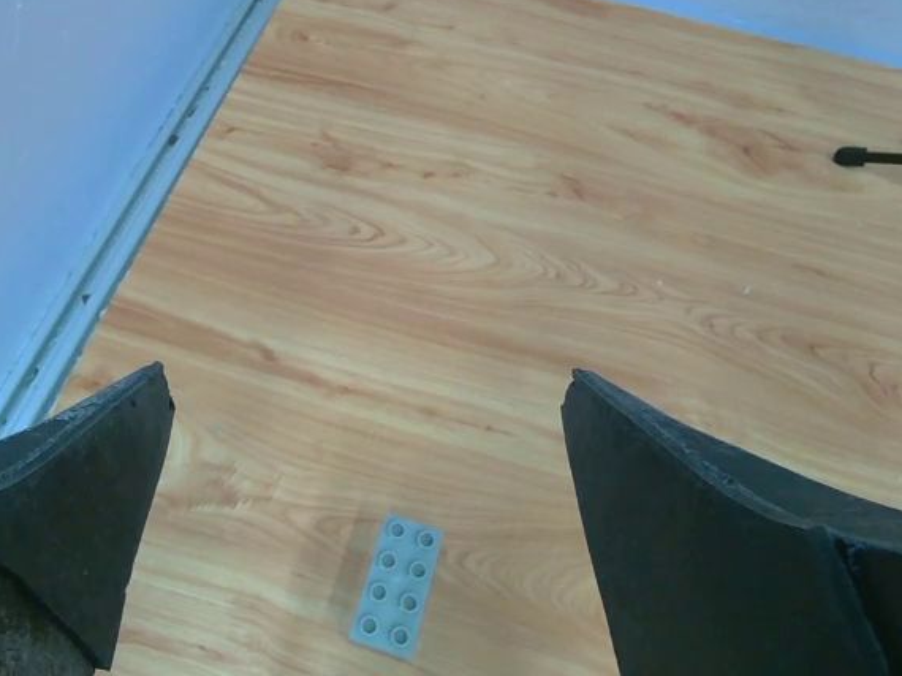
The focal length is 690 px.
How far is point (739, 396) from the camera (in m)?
0.449
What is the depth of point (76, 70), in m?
0.451
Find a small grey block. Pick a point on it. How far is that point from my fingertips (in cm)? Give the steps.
Where the fingertips would meet: at (366, 383), depth ≈ 14.9 cm
Small grey block: at (396, 586), depth ≈ 34.4 cm
Ahead = object depth − fingertip depth = 34.4 − 14.9 = 19.5 cm
Right of the fingertips ≈ 1.3 cm
Down from the fingertips ≈ 12.6 cm
Distance = √(ahead² + right² + down²) = √(19.5² + 1.3² + 12.6²) = 23.3 cm
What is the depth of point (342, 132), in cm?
54.4
